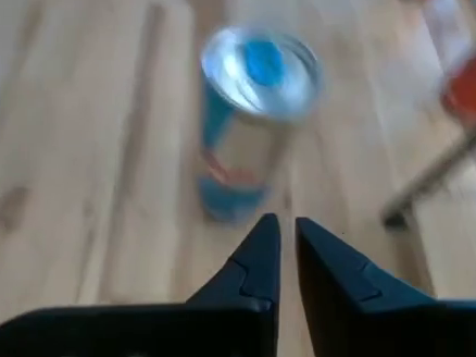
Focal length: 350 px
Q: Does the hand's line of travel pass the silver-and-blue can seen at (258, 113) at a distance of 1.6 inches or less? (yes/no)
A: Yes.
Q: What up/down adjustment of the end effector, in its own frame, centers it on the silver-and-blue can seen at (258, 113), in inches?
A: 1 up
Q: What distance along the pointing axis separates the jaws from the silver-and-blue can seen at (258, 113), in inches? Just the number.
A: 2
